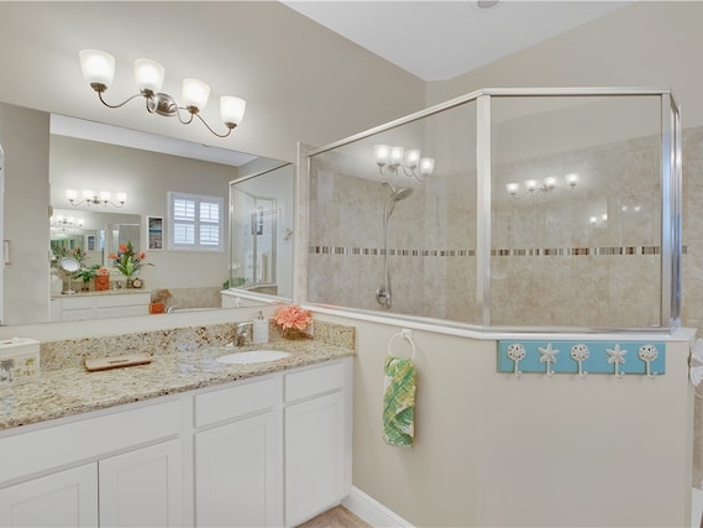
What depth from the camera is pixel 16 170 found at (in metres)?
1.62

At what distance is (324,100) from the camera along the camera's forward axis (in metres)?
2.74

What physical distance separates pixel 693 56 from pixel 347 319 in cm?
247

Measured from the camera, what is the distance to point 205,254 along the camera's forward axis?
222 centimetres

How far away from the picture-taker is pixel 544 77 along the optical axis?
2936mm

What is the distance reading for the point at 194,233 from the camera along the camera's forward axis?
218cm

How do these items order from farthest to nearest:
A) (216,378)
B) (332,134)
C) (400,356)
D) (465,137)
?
(332,134), (465,137), (400,356), (216,378)

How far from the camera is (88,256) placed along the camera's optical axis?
1816 mm

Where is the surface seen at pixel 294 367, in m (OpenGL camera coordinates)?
(-0.28, -0.50, -1.89)

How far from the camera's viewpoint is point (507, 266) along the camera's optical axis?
7.83ft

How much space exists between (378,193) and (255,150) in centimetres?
99

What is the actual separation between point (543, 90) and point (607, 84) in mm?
1314

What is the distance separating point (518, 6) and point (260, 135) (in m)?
1.84

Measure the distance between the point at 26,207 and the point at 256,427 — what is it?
1383 millimetres

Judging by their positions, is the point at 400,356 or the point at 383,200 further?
the point at 383,200

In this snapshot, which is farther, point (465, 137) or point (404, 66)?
point (404, 66)

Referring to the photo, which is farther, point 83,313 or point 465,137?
point 465,137

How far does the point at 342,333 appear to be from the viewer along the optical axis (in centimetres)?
223

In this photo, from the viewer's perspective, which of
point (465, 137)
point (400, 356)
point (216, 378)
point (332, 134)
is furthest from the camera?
point (332, 134)

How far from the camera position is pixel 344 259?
9.08 ft

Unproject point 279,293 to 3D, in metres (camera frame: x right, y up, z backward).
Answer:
(-0.47, -0.19, -2.54)

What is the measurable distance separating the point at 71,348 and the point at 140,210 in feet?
2.36

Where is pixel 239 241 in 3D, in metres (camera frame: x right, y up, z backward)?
(-0.69, 0.13, -2.36)
